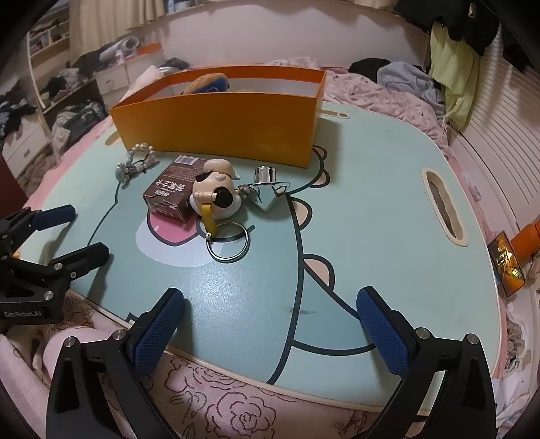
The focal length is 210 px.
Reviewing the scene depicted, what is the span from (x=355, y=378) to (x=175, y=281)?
0.12m

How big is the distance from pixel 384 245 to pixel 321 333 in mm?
78

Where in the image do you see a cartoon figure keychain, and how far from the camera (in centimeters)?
(216, 194), 12.0 centimeters

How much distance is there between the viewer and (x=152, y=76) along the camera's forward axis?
0.33 meters

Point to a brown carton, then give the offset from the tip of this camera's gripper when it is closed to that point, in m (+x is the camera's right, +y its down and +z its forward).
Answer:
[172,192], offset (-0.071, -0.063, 0.007)

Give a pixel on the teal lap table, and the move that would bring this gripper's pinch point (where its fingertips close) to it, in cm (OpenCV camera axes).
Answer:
(371, 220), offset (7.7, -4.4, 1.7)

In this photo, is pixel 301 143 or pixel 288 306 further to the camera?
pixel 301 143

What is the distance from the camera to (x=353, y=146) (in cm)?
20.5

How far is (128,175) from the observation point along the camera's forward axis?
6.93 inches

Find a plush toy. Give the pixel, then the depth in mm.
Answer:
(206,83), 169 mm

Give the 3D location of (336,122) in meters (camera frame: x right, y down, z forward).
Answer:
(0.089, -0.142, 0.239)

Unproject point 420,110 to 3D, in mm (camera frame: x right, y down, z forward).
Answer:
(682, -541, 641)

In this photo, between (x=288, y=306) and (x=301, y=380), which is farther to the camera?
(x=288, y=306)

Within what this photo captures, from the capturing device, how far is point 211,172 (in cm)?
12.8

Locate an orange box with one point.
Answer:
(219, 125)

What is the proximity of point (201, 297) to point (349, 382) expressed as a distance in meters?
0.10

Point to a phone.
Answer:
(506, 263)

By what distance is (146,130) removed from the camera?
0.18 meters

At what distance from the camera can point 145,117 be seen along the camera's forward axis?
0.17m

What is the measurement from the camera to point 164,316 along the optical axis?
84 millimetres

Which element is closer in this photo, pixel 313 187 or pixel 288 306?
pixel 288 306

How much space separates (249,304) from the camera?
0.11 meters

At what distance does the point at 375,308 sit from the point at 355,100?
85.1cm
